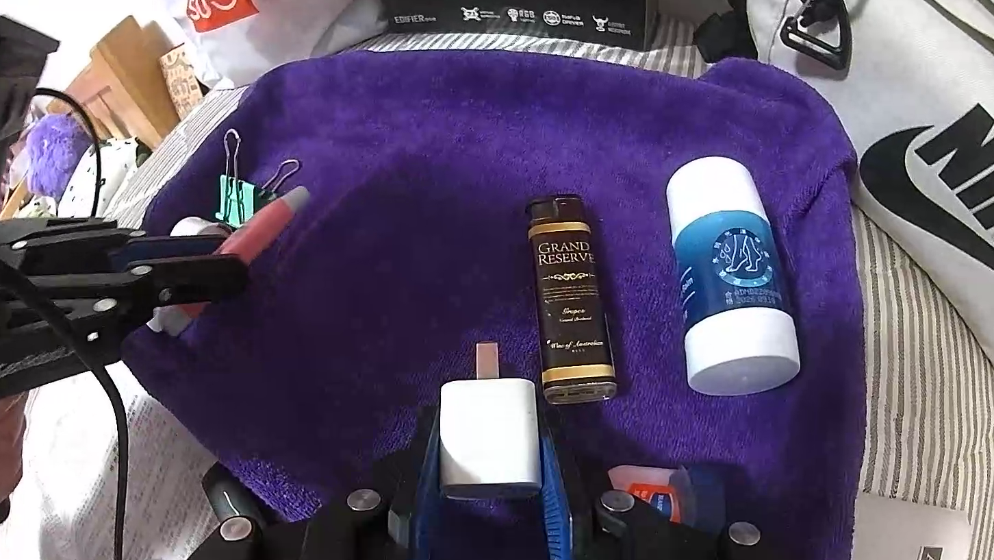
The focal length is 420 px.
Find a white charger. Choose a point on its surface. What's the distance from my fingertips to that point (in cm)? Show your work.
Where the fingertips would meet: pixel (495, 430), depth ≈ 12.9 cm
White charger: pixel (490, 440), depth ≈ 10.3 cm
Forward = object depth − fingertip depth = 10.3 − 12.9 = -2.6 cm
Right of the fingertips ≈ -0.1 cm
Down from the fingertips ≈ -0.5 cm
Distance = √(forward² + right² + down²) = √((-2.6)² + (-0.1)² + (-0.5)²) = 2.6 cm
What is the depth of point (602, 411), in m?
0.127
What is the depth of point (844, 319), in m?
0.097
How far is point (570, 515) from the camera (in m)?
0.072
